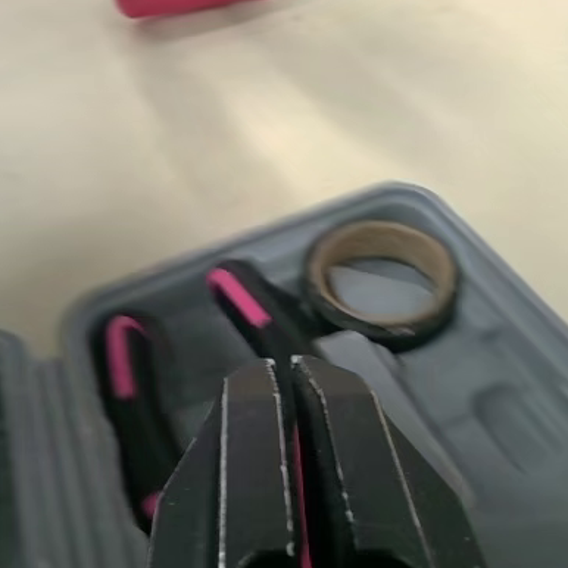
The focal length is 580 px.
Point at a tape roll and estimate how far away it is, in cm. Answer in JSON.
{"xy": [365, 239], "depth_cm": 16.3}
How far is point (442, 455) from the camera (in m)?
0.12
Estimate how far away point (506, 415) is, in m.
0.13
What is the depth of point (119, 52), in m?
0.30
